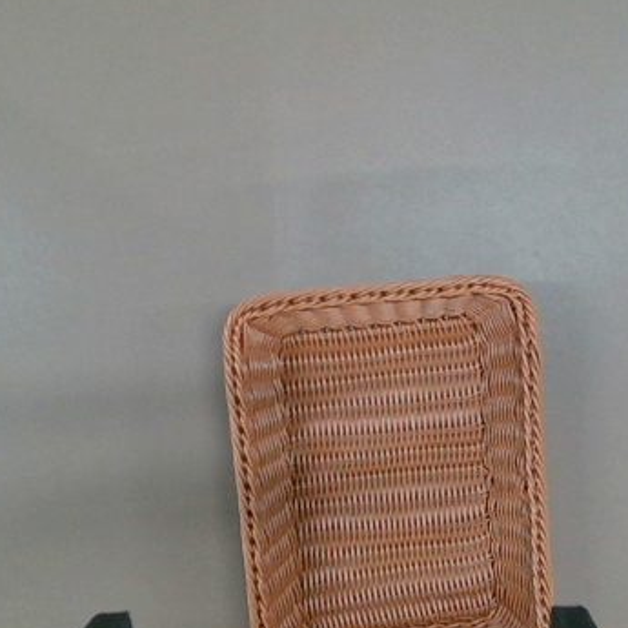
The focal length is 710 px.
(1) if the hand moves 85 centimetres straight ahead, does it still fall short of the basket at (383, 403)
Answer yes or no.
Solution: No
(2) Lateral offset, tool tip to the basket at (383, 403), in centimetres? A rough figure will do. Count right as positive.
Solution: 1
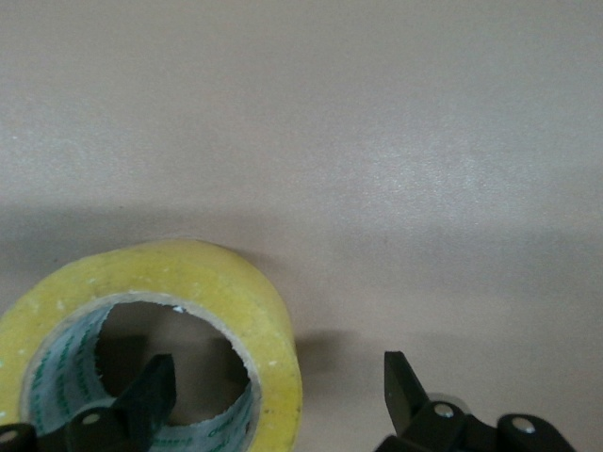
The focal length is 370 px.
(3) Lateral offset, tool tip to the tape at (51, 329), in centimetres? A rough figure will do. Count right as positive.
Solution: -7
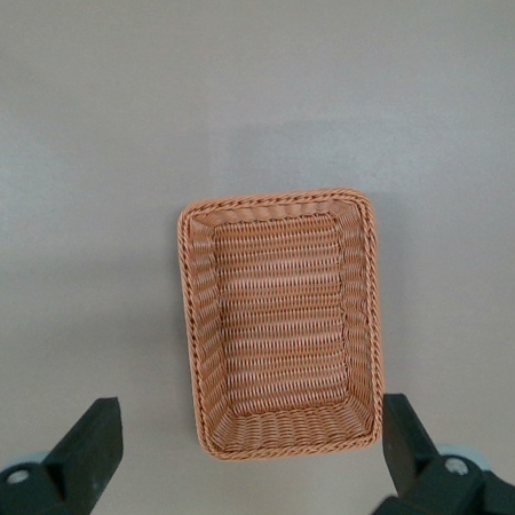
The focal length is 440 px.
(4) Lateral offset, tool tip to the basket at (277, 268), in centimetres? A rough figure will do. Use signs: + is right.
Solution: 1
